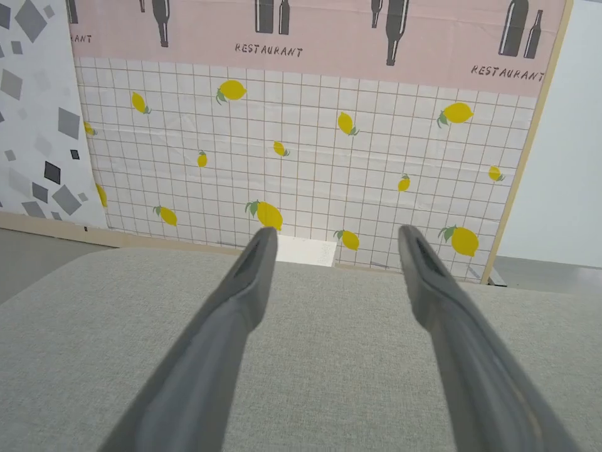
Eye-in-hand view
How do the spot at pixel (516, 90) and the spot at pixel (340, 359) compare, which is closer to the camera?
the spot at pixel (340, 359)
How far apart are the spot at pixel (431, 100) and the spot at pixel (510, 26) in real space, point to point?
around 213 millimeters
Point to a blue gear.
not visible
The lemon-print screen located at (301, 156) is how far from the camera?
around 806 millimeters
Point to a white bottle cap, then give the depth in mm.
no white bottle cap visible
